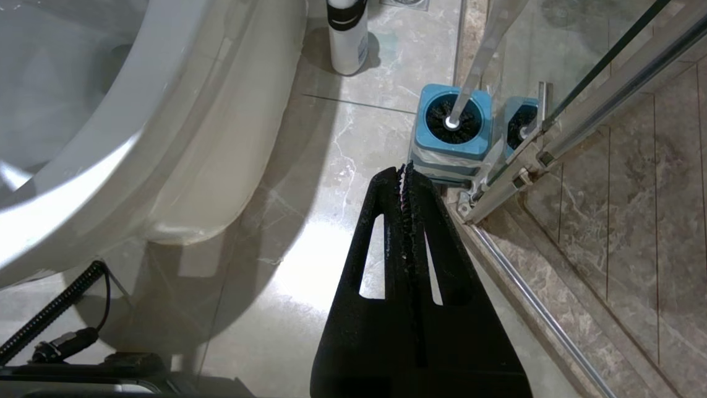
<question>Which is farther away in this picture, the spot at <675, 50> or the spot at <689, 109>? Return JSON.</question>
<answer>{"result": "spot at <689, 109>"}</answer>
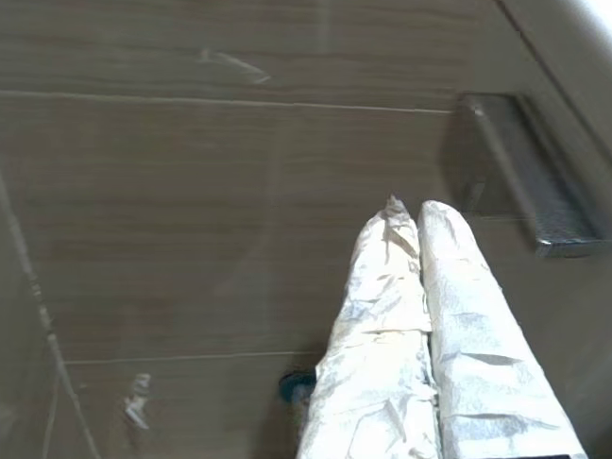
<question>Which is farther away in this picture, the spot at <120, 19> or the spot at <369, 147>? Return JSON.</question>
<answer>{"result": "spot at <369, 147>"}</answer>
